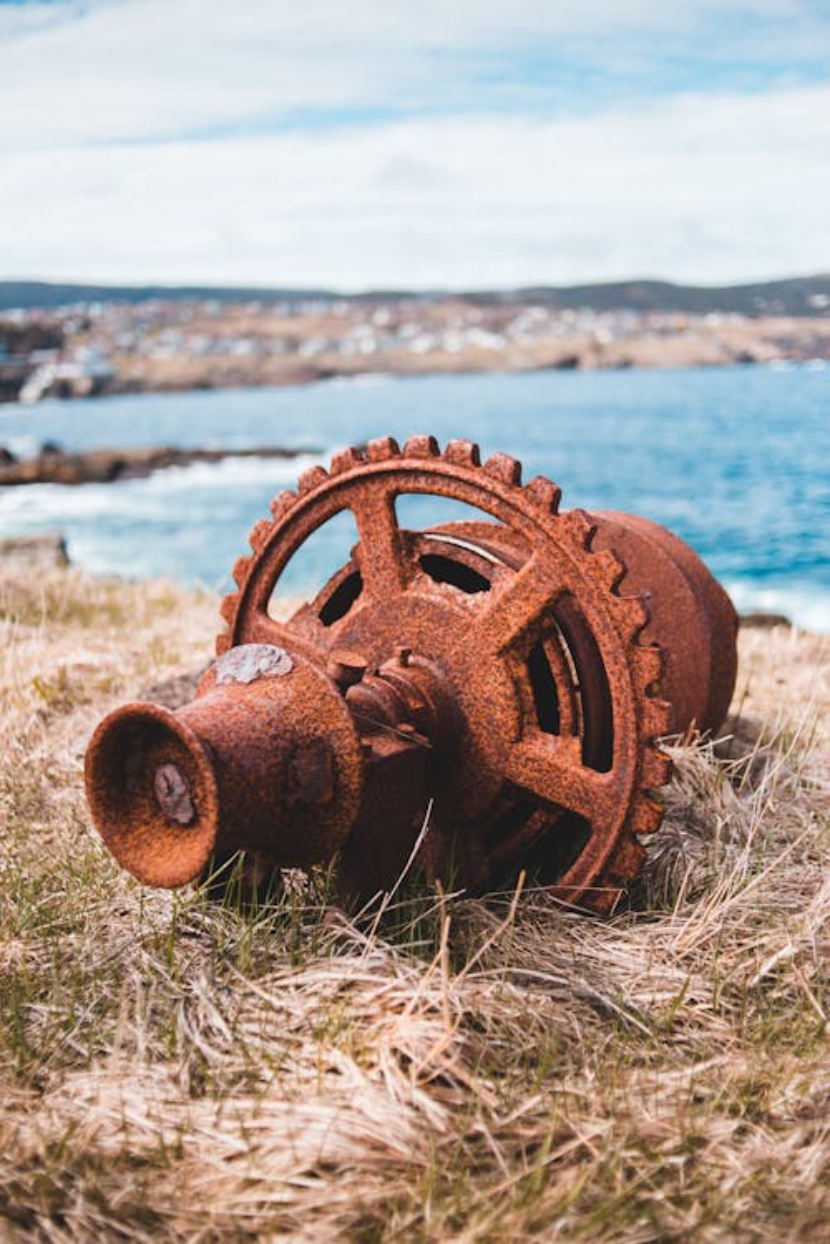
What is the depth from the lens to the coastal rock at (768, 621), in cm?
892.2
